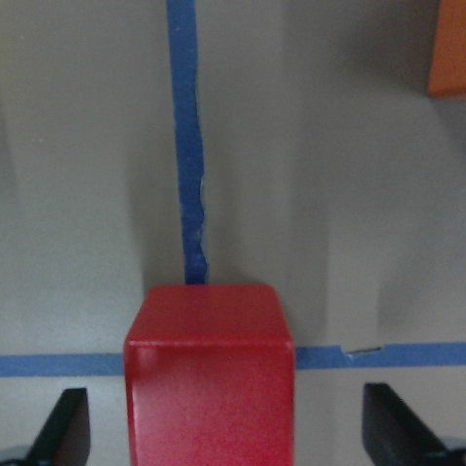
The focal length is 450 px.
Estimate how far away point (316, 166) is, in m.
0.16
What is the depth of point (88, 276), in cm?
17.9
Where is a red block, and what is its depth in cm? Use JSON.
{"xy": [209, 373], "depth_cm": 13.0}
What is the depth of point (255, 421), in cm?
13.1
